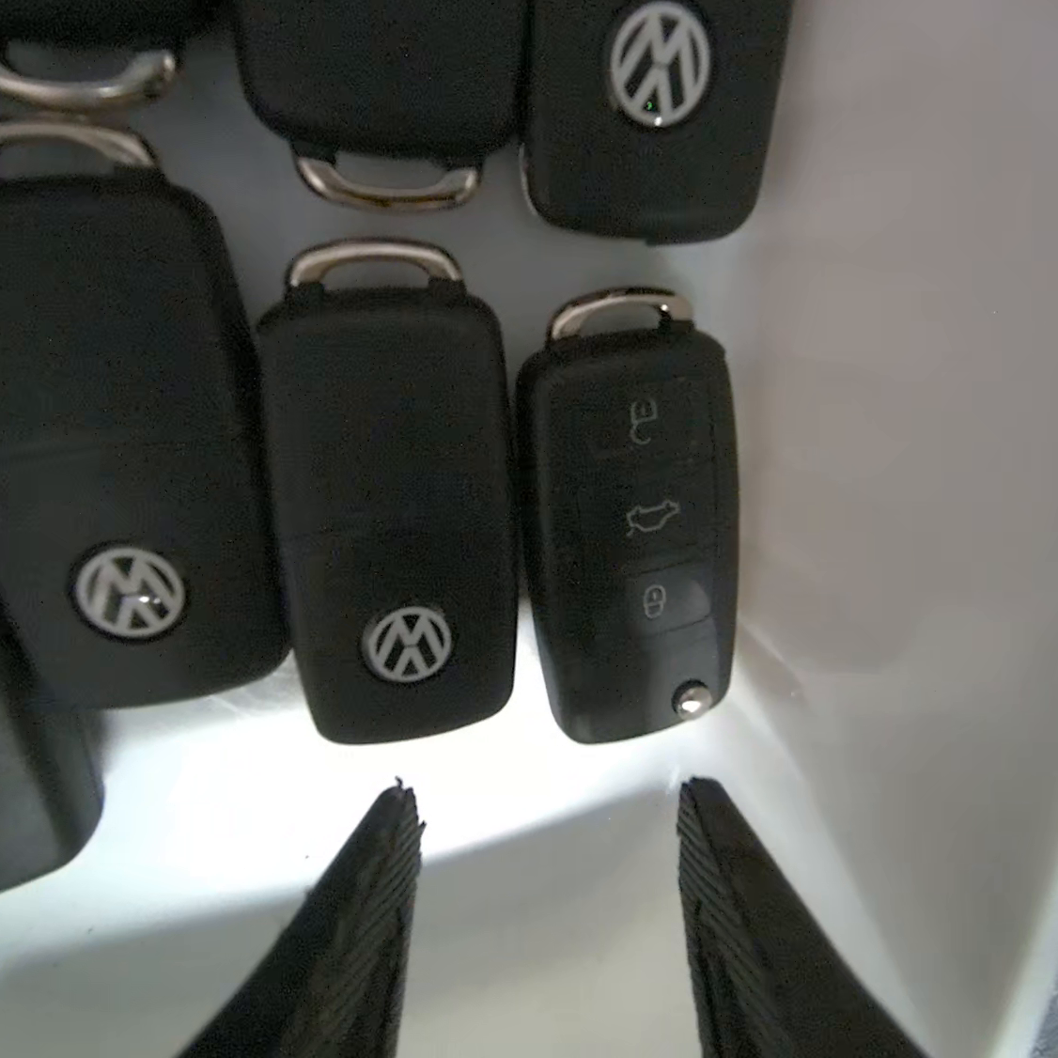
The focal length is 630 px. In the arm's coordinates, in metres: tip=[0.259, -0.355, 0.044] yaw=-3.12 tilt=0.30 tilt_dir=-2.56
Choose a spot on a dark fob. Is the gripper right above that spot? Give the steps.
Dark fob: at (384, 366)
Spot straight below the gripper: (515, 718)
Offset right in the image ≈ -0.019 m
Offset up in the image ≈ 0.065 m
Image right, in the arm's axes = (cos(yaw), sin(yaw)) = (cos(-3.12), sin(-3.12)) = (-1.000, -0.022)
Image up, in the arm's axes = (-sin(yaw), cos(yaw)) = (0.022, -1.000)
Move = offset right * image right + offset up * image up = -0.019 * (-1.000, -0.022) + 0.065 * (0.022, -1.000) = (0.020, -0.065) m
New position = tip + move = (0.259, -0.355) + (0.020, -0.065) = (0.279, -0.420) m
Length of the move = sqrt(0.020^2 + (-0.065)^2) = 0.068 m
Lined up (within 0.02 m)? 0.068 >= 0.02, so no
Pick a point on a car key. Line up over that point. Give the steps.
Car key: at (65, 280)
Spot straight below the gripper: (515, 718)
Offset right in the image ≈ -0.051 m
Offset up in the image ≈ 0.075 m
Image right, in the arm's axes = (cos(yaw), sin(yaw)) = (cos(-3.12), sin(-3.12)) = (-1.000, -0.022)
Image up, in the arm's axes = (-sin(yaw), cos(yaw)) = (0.022, -1.000)
Move = offset right * image right + offset up * image up = -0.051 * (-1.000, -0.022) + 0.075 * (0.022, -1.000) = (0.053, -0.074) m
New position = tip + move = (0.259, -0.355) + (0.053, -0.074) = (0.312, -0.429) m
Length of the move = sqrt(0.053^2 + (-0.074)^2) = 0.091 m
Already lined up (within 0.02 m)? 0.091 >= 0.02, so no
